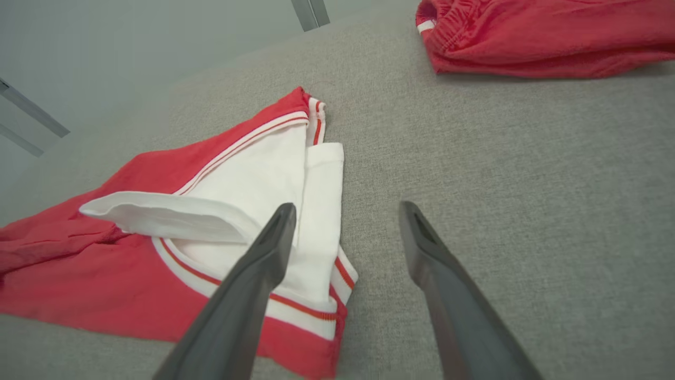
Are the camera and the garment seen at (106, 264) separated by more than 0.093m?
Yes.

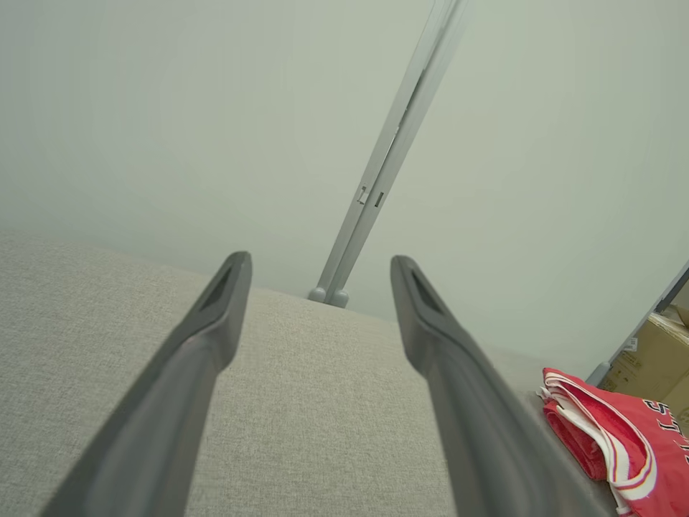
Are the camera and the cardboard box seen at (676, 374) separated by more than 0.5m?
Yes.

